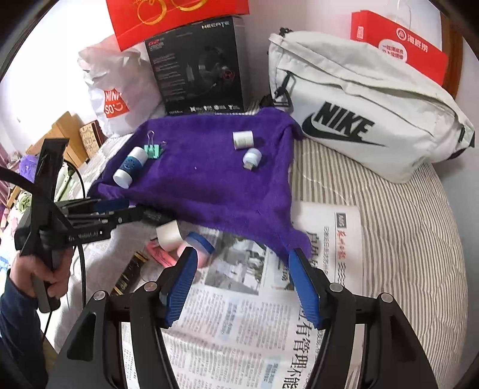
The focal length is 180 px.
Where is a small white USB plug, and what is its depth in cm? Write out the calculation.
Location: (251, 158)
Edges: (247, 169), (256, 148)
Size in pixels = sqrt((256 - 247)**2 + (169 - 148)**2) = 23 px
True size ~ 3.4 cm
Depth = focal length * true size / size in pixels = 180 * 3.4 / 23 = 26.6 cm
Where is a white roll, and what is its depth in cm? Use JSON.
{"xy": [243, 140], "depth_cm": 28.3}
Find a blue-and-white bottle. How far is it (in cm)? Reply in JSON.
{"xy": [131, 167], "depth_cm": 27.5}
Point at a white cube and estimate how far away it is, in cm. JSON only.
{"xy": [168, 236], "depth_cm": 19.7}
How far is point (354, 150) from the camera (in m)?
0.244
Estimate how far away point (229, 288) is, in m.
0.181
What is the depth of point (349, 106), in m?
0.204
